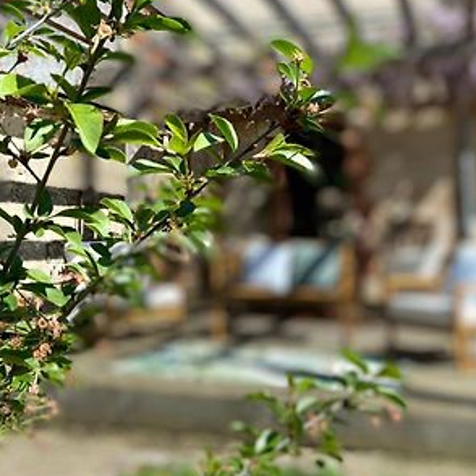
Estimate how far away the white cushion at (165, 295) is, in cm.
819.5
